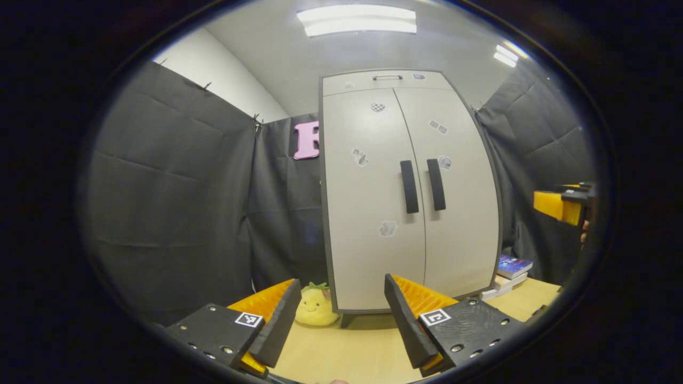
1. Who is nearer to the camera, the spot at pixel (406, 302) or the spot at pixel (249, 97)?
Looks like the spot at pixel (406, 302).
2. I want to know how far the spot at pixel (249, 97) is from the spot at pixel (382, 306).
Approximately 84.0 inches.
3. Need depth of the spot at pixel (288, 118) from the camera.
46.9 inches, roughly.
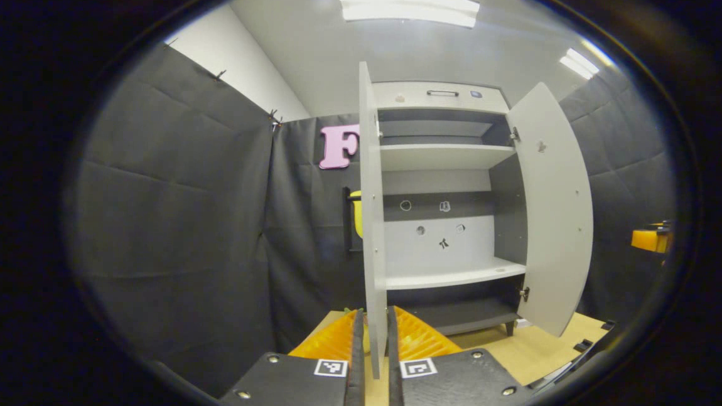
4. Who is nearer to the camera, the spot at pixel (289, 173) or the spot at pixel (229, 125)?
Looks like the spot at pixel (229, 125).
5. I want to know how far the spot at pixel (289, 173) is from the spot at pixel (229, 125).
Approximately 19.5 inches.
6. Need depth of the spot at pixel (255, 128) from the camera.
40.4 inches, roughly.
